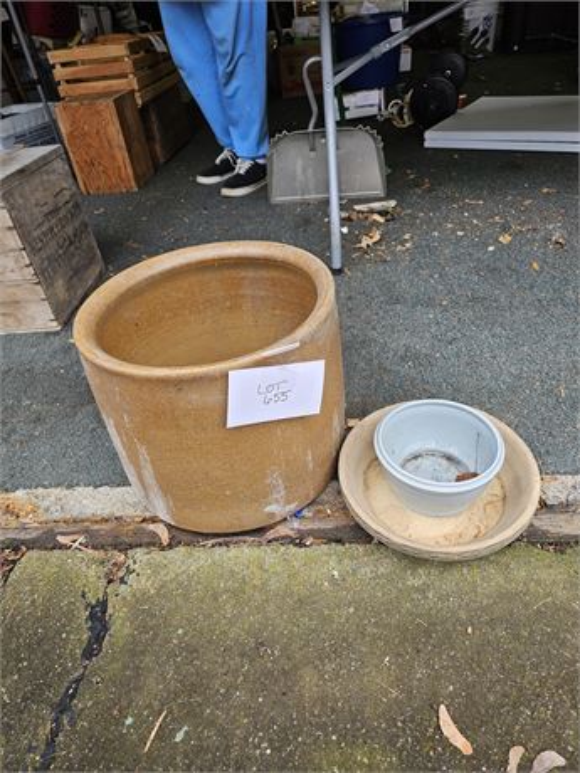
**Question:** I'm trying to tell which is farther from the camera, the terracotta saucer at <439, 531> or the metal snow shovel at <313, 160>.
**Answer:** metal snow shovel

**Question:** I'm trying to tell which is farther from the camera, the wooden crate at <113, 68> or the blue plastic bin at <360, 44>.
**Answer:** blue plastic bin

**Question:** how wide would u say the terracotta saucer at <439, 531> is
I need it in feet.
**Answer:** 1.4

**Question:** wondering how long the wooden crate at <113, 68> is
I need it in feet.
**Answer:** 1.6

